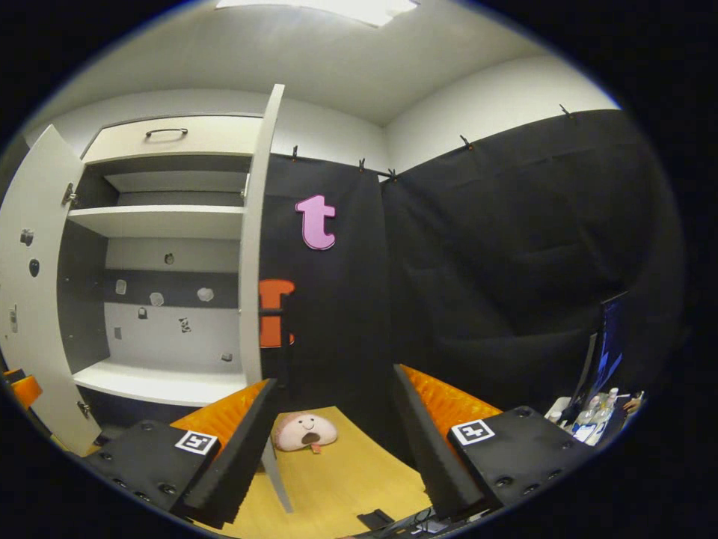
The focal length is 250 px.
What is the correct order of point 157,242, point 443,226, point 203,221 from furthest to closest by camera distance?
1. point 443,226
2. point 157,242
3. point 203,221

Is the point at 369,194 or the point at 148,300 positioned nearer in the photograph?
the point at 148,300

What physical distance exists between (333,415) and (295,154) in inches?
55.37

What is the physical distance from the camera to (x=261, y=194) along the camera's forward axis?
19.3cm

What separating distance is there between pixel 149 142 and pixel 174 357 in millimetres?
693

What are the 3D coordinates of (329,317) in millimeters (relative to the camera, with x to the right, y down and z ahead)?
(-119, 226, 963)

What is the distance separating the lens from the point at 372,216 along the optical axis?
1.094 m

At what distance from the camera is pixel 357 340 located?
3.268 ft

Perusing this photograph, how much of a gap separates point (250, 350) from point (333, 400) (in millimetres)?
962

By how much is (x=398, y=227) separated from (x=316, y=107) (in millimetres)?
1426

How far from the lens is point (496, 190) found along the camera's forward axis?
72.5 cm

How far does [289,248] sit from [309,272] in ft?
0.453

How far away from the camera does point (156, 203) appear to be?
0.509 meters

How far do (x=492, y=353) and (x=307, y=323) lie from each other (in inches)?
29.03

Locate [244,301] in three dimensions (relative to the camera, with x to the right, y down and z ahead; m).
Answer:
(-0.092, 0.029, 0.176)

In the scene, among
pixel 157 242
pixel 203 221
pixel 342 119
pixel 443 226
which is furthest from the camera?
pixel 342 119

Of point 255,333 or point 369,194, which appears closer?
point 255,333

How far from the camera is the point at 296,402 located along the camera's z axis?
0.877m

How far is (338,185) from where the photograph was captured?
106.4 cm

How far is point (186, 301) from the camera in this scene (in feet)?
1.889

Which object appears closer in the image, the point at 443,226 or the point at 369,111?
the point at 443,226

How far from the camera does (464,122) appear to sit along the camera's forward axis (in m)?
1.157

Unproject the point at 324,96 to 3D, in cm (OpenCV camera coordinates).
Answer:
(-21.3, -159.0, 144.8)
